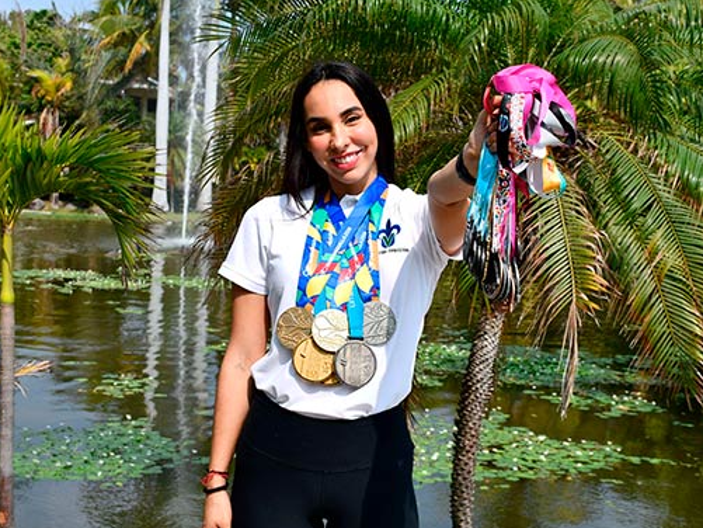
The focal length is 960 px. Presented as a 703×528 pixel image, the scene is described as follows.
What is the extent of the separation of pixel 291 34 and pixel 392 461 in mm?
4910

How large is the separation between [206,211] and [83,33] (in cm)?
3620

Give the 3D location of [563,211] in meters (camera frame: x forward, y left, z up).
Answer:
(6.09, -1.33, 0.33)

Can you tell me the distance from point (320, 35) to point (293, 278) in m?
4.74

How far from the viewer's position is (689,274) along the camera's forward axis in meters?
6.15

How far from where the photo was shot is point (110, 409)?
1035 cm

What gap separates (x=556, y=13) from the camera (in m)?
6.90

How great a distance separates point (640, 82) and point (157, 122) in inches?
1144

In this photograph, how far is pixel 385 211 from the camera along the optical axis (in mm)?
2109

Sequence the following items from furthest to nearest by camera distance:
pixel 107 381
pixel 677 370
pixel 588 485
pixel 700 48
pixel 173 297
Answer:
pixel 173 297 > pixel 107 381 > pixel 588 485 > pixel 700 48 > pixel 677 370

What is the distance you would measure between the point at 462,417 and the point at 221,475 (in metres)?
4.60

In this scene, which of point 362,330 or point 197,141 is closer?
point 362,330

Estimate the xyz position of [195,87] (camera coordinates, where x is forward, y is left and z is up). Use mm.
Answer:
(36205, 5880, 6647)

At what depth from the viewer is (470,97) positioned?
22.6ft

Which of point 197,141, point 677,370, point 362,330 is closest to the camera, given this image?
point 362,330

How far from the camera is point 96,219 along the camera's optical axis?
121 feet

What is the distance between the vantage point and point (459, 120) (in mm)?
7116

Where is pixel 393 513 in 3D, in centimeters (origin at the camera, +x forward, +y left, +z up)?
(205, -9, -53)

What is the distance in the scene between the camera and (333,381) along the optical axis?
2.01m

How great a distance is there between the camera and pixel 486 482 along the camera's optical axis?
28.8 ft

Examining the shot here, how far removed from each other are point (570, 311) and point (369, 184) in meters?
3.85

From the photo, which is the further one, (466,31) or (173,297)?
(173,297)

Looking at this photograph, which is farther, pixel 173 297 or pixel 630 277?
pixel 173 297
